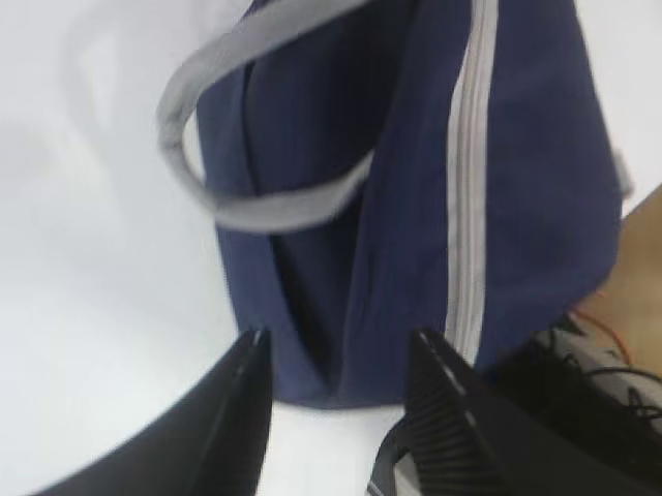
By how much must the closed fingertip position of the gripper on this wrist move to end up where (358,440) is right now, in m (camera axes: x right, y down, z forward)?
(0.017, 0.115, 0.246)

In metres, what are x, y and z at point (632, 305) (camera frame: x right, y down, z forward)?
(0.716, 0.178, 1.218)

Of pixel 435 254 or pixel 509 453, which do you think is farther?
pixel 435 254

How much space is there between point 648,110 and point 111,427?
0.47m

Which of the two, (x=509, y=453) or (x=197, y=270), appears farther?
(x=197, y=270)

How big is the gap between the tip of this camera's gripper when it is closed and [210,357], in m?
0.26

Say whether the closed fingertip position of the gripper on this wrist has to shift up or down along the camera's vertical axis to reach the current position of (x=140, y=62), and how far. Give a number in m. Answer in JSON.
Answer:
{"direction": "up", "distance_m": 0.156}

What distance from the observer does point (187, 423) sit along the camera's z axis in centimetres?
7.8

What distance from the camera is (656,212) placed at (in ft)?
4.09

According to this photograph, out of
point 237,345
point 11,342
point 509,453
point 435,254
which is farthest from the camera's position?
point 11,342

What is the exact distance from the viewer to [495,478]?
6.5cm

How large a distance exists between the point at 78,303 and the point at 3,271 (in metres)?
0.06

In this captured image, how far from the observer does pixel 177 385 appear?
0.35 m

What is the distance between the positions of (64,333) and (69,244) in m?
0.06

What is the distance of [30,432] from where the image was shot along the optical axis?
34.6 centimetres

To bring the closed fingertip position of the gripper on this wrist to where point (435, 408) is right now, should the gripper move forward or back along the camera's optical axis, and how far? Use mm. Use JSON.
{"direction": "back", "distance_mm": 26}

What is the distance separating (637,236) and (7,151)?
4.283ft

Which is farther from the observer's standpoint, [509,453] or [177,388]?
[177,388]

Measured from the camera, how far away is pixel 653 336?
121.9cm

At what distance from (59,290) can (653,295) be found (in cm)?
130.2

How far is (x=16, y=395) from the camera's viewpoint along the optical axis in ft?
1.14

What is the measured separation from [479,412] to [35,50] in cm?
40.0

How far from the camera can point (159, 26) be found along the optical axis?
0.37 meters

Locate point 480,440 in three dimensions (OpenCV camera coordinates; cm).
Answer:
(2.1, 3.0, 7.3)

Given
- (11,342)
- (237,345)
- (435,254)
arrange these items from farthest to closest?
(11,342)
(435,254)
(237,345)

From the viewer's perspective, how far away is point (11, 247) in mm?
353

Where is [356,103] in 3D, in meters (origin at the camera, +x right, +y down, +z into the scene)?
(0.011, -0.056, 0.226)
